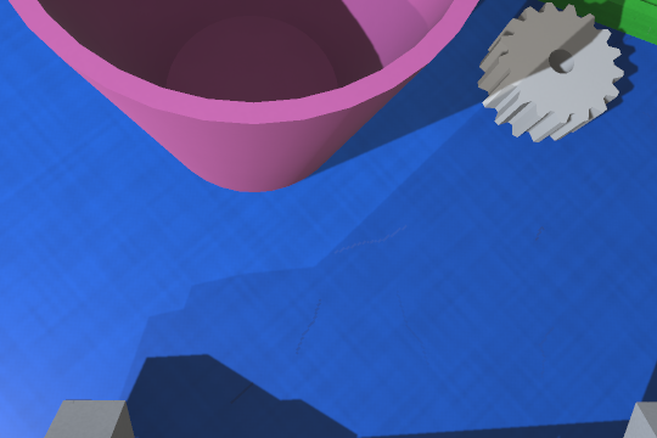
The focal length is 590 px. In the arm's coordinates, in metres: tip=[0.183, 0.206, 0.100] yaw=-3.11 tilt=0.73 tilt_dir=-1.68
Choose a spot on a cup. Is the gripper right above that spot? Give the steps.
Cup: at (247, 69)
Spot straight below the gripper: (362, 420)
Offset right in the image ≈ -0.031 m
Offset up in the image ≈ 0.092 m
Image right, in the arm's axes = (cos(yaw), sin(yaw)) = (cos(-3.11), sin(-3.11)) = (-1.000, -0.032)
Image up, in the arm's axes = (-sin(yaw), cos(yaw)) = (0.032, -1.000)
Move = offset right × image right + offset up × image up = -0.031 × (-1.000, -0.032) + 0.092 × (0.032, -1.000) = (0.034, -0.091) m
New position = tip + move = (0.183, 0.206) + (0.034, -0.091) = (0.217, 0.115) m
Distance to move = √(0.034² + (-0.091)²) = 0.097 m
Lined up (within 0.02 m)? 0.097 ≥ 0.02, so no
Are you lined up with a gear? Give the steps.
Gear: at (533, 79)
Spot straight below the gripper: (362, 420)
Offset right in the image ≈ 0.044 m
Offset up in the image ≈ 0.088 m
Image right, in the arm's axes = (cos(yaw), sin(yaw)) = (cos(-3.11), sin(-3.11)) = (-1.000, -0.032)
Image up, in the arm's axes = (-sin(yaw), cos(yaw)) = (0.032, -1.000)
Move = offset right × image right + offset up × image up = 0.044 × (-1.000, -0.032) + 0.088 × (0.032, -1.000) = (-0.041, -0.089) m
New position = tip + move = (0.183, 0.206) + (-0.041, -0.089) = (0.142, 0.117) m
Distance to move = √((-0.041)² + (-0.089)²) = 0.098 m
Lined up (within 0.02 m)? 0.098 ≥ 0.02, so no
